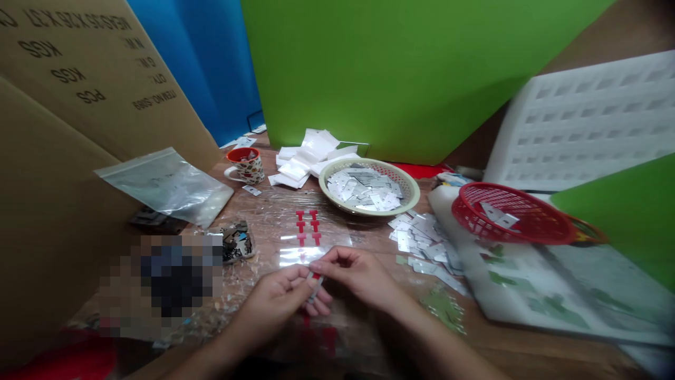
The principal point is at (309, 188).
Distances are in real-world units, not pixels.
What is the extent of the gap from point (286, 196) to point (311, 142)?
236mm

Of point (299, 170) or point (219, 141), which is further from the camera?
point (219, 141)

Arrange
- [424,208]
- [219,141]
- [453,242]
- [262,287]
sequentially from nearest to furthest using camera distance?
[262,287] < [453,242] < [424,208] < [219,141]

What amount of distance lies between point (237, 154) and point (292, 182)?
0.173m

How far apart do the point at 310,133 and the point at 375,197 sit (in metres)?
0.325

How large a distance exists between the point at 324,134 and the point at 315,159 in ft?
0.371

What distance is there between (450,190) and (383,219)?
203 mm

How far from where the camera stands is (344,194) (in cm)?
40.1

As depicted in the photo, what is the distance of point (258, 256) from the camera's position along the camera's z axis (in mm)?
341

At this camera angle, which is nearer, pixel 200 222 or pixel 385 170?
pixel 200 222

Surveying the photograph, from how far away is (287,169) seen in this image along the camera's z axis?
1.616ft

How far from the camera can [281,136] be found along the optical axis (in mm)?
550

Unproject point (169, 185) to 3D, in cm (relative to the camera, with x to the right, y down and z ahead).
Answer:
(-30.3, -0.9, 35.9)

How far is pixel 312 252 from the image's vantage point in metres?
0.350

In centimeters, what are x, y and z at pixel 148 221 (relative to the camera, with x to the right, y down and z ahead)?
(-31.2, 8.4, 32.2)

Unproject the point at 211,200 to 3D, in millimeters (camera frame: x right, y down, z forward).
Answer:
(-242, 40, 412)

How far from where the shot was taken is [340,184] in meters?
0.427

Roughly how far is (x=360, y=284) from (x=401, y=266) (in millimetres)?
193

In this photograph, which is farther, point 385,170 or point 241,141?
point 241,141

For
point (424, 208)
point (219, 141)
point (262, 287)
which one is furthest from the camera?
point (219, 141)

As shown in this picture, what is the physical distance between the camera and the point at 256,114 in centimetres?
69.9

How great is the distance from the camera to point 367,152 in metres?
0.565

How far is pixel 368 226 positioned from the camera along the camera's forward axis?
1.310 ft
